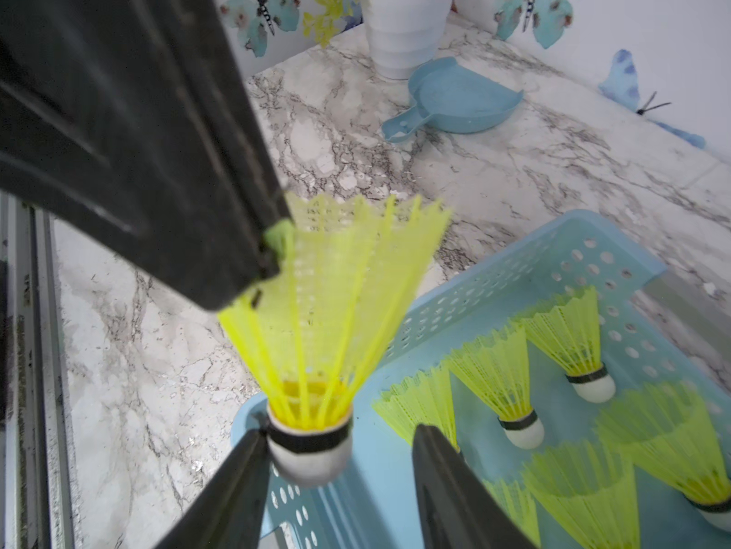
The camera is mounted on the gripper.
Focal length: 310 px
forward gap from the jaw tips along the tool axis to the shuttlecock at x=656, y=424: 9 centimeters.
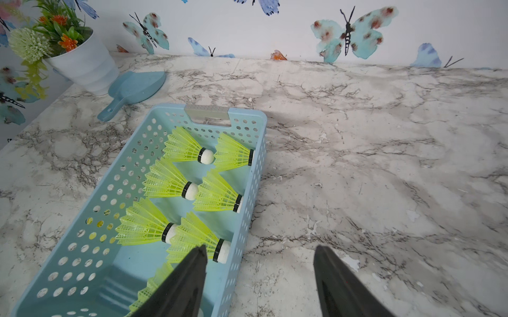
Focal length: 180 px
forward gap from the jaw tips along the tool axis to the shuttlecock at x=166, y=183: 16 centimeters.
